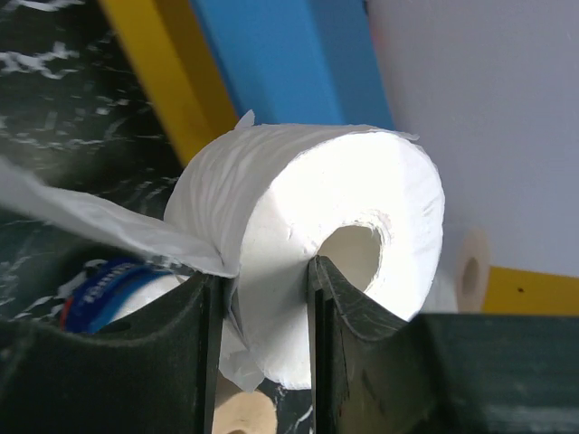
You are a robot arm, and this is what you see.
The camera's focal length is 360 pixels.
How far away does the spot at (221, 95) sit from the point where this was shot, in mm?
409 mm

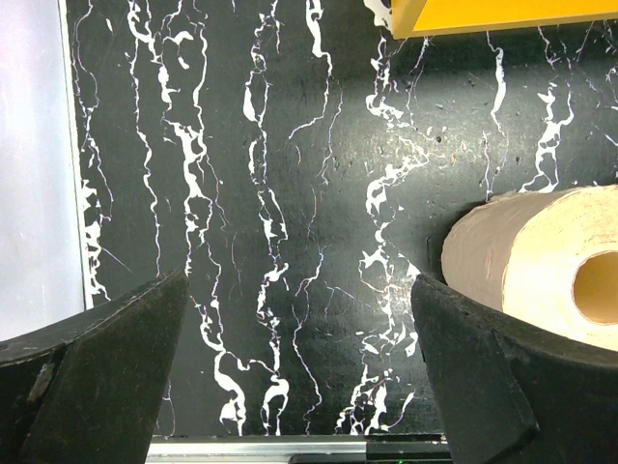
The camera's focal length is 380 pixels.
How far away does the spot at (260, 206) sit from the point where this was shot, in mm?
312 mm

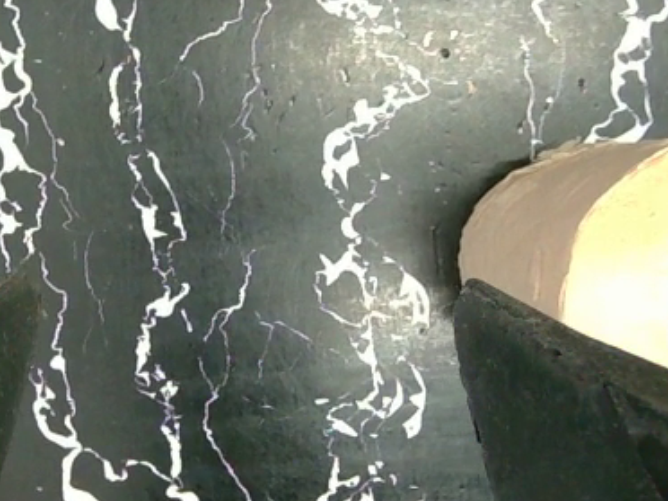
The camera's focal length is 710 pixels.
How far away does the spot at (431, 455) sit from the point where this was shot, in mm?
347 mm

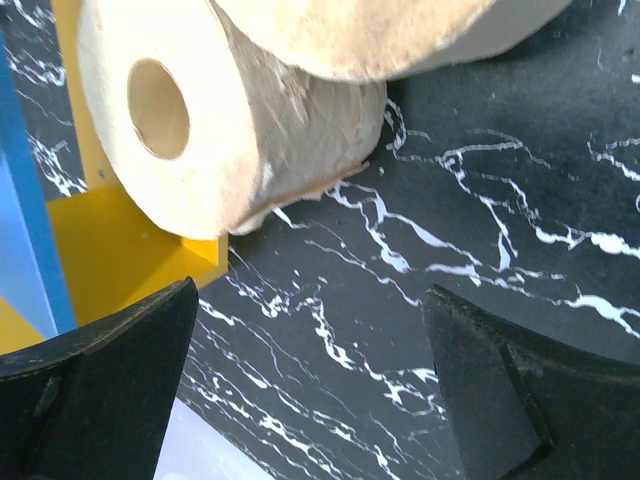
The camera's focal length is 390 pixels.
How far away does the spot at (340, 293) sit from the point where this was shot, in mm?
286 mm

